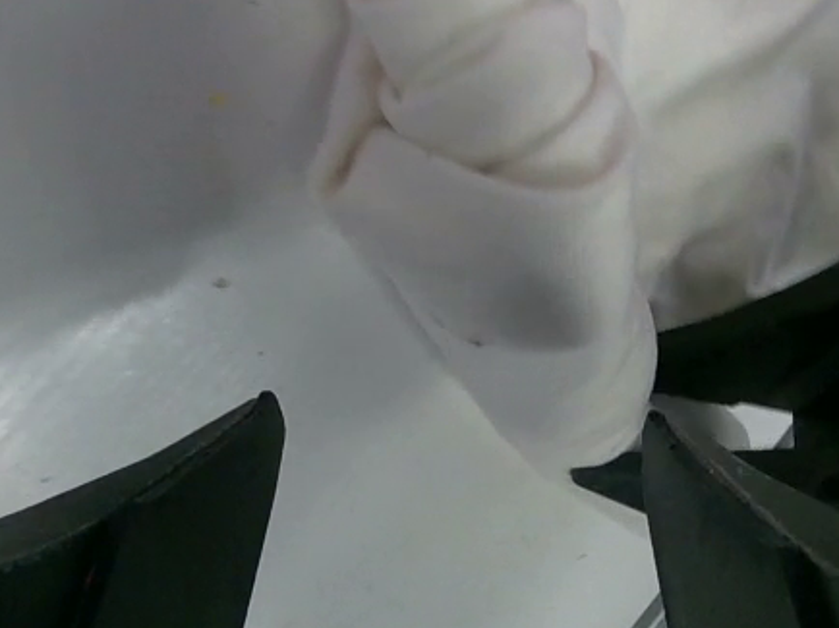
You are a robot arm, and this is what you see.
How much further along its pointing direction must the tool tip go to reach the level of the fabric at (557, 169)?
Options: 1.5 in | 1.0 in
1.5 in
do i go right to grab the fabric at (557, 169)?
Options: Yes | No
Yes
